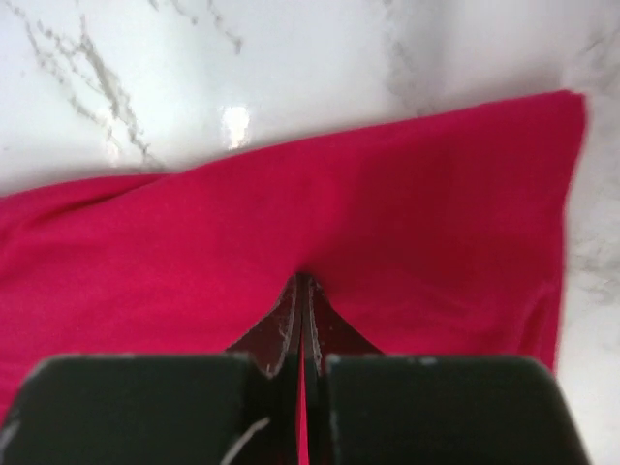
Point (603, 390) has a depth from the camera of 15.0 centimetres.
Checking point (416, 162) against point (578, 327), the farther from the camera turns out to be point (578, 327).
Seen from the camera, point (217, 108) lies at a depth of 13.0 centimetres.
